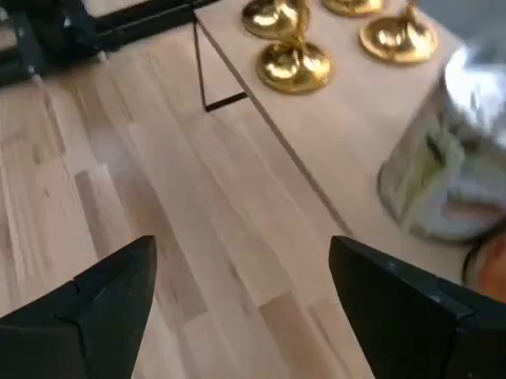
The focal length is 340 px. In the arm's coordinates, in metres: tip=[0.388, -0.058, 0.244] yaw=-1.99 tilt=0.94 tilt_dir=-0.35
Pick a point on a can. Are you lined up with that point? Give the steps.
Can: pixel (465, 170)
Going straight down, the gripper lands at: (255, 354)
Gap right in the picture ≈ 0.101 m
Gap up in the picture ≈ 0.048 m
Picture right, in the arm's axes = (cos(yaw), sin(yaw)) = (cos(-1.99), sin(-1.99)) = (-0.407, -0.913)
Picture up, in the arm's axes = (-sin(yaw), cos(yaw)) = (0.913, -0.407)
Move = gap right × picture right + gap up × picture up = 0.101 × (-0.407, -0.913) + 0.048 × (0.913, -0.407) = (0.003, -0.112) m
Goal = tip + move = (0.388, -0.058) + (0.003, -0.112) = (0.391, -0.170) m
Distance to move = √(0.003² + (-0.112)²) = 0.112 m
Lined up (within 0.02 m)? 0.112 ≥ 0.02, so no
